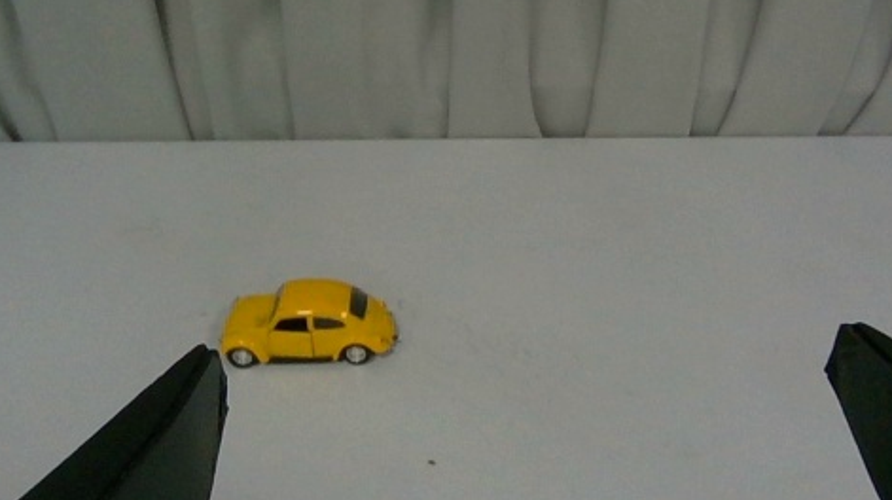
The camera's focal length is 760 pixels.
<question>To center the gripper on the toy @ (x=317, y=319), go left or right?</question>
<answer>left</answer>
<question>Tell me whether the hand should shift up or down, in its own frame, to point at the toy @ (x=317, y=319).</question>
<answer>down</answer>
